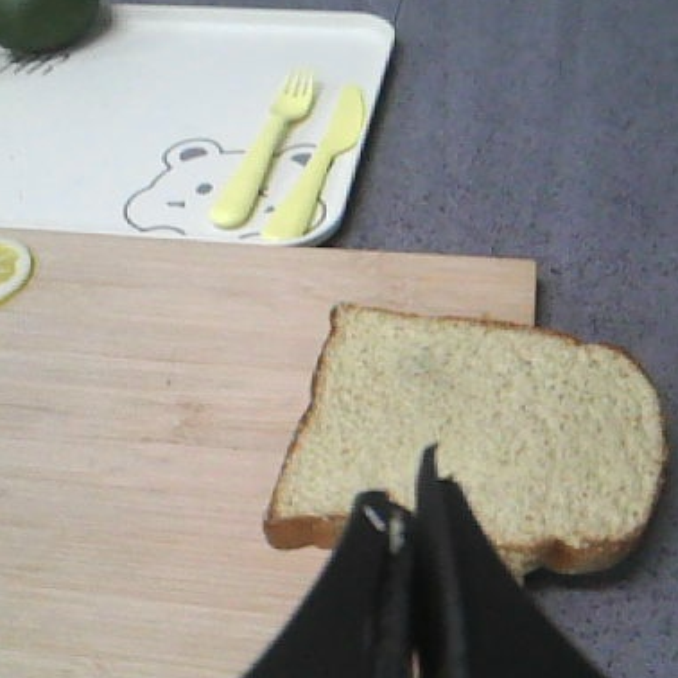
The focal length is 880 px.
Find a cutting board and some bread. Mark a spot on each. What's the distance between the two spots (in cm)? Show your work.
Cutting board: pixel (54, 460), depth ≈ 36.2 cm
Bread: pixel (546, 422), depth ≈ 34.4 cm
Offset across the image ≈ 19.8 cm
Depth offset = 36.2 − 34.4 = 1.8 cm
Straight-line distance = √(offset across the image² + depth offset²) = √(19.8² + 1.8²) = 19.9 cm
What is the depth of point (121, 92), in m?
0.60
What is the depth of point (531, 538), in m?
0.31
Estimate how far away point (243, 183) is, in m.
0.50
